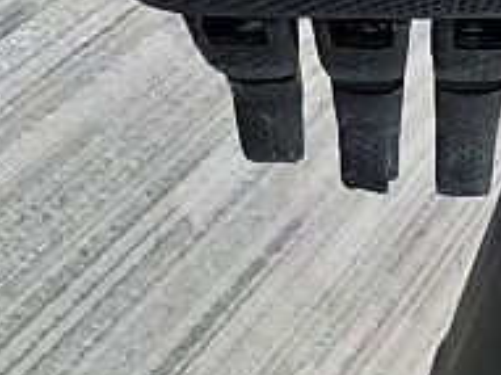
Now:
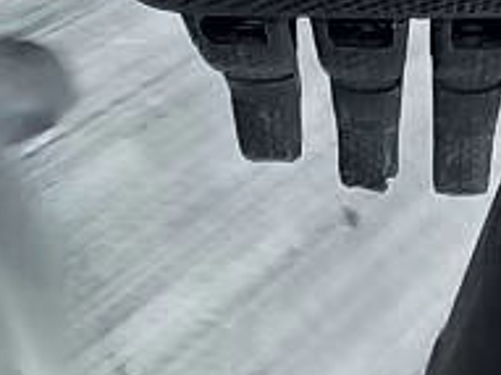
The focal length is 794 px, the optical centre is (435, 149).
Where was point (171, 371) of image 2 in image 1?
[234, 231]
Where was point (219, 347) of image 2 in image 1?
[266, 211]
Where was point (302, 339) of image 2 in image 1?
[328, 203]
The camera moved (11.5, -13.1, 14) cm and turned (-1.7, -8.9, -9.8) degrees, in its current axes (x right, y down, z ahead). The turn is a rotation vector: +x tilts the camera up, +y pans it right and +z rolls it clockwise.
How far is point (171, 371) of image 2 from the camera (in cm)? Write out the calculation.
Same point in image 1: (234, 231)
Lens distortion: small
With the camera's turn undone = (234, 231) rotated by (1.7, 8.9, 9.8) degrees = (352, 181)
Disparity in y = 181 - 371 = -190 px
Pixels from centre = 181 - 149 = 32 px
Depth = (focal length · move down - pixels from centre · move ahead) / disparity = (794 · (-13.1) - 32 · 14) / (-190) = (-10401.4 - 448) / (-190) = -10849.4 / (-190) = 57.1 cm
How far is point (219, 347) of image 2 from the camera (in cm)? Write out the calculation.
Same point in image 1: (266, 211)
Lens distortion: small
With the camera's turn undone = (266, 211) rotated by (1.7, 8.9, 9.8) degrees = (385, 168)
Disparity in y = 168 - 347 = -179 px
Pixels from centre = 168 - 149 = 19 px
Depth = (focal length · move down - pixels from centre · move ahead) / disparity = (794 · (-13.1) - 19 · 14) / (-179) = (-10401.4 - 266) / (-179) = -10667.4 / (-179) = 59.6 cm
